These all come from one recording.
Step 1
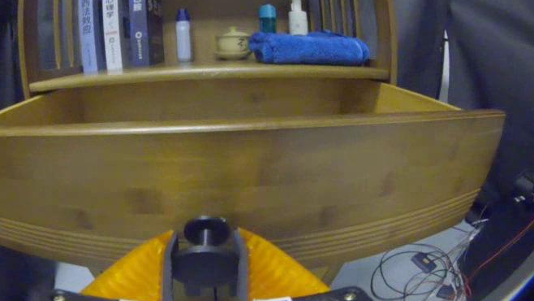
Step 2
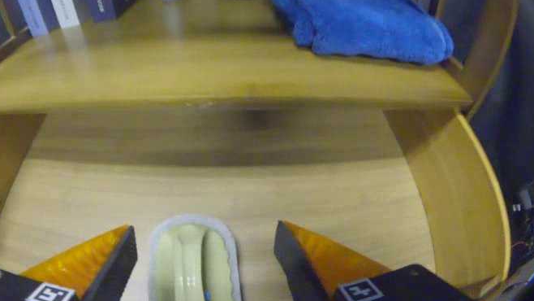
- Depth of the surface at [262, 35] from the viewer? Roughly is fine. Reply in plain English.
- It's 10 in away.
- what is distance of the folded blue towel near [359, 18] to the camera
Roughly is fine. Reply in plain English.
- Close to 8 in.
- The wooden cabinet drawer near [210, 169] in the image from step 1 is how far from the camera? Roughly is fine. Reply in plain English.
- 5 in or so.
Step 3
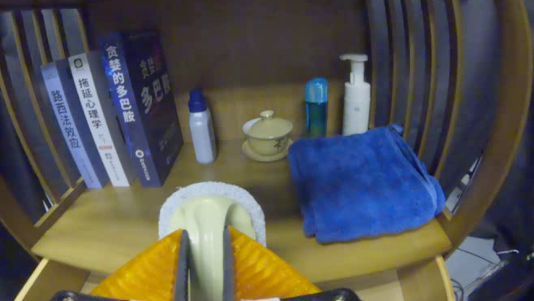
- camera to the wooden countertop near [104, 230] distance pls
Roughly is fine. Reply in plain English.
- 12 in from the camera.
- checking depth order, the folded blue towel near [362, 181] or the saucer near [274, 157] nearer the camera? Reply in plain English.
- The folded blue towel is closer to the camera.
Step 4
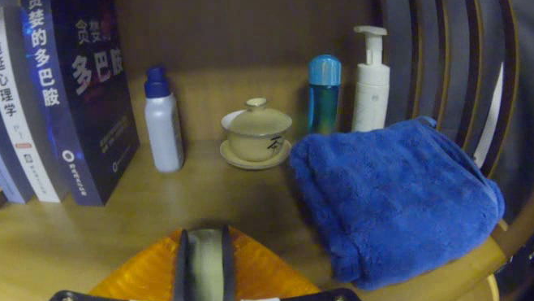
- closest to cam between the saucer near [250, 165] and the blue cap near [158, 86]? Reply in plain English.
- It's the blue cap.
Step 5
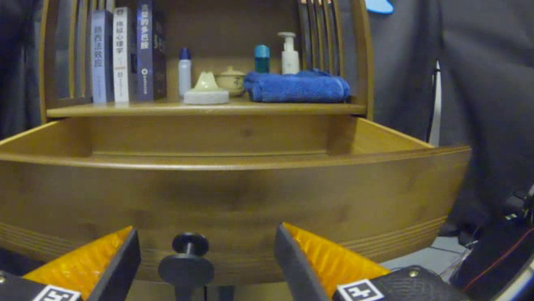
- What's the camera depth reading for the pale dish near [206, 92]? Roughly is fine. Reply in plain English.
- 16 in from the camera.
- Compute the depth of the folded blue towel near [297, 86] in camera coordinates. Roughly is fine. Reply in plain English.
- About 17 in.
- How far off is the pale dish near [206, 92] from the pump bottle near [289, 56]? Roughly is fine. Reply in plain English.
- I get 13 in.
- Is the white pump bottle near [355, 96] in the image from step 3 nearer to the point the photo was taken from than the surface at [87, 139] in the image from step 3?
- no
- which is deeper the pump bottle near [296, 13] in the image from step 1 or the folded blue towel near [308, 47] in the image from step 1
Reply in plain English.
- The pump bottle is the farther one.
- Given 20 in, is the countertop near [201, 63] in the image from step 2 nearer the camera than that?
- yes
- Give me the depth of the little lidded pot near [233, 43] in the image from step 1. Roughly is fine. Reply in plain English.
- 20 in from the camera.
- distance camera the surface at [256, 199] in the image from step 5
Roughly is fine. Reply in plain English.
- Its depth is about 7 in.
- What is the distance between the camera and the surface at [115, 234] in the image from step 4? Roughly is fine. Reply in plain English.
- I'd say 8 in.
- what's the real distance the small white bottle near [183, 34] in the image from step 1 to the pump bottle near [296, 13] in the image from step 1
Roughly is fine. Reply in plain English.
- The distance is about 11 in.
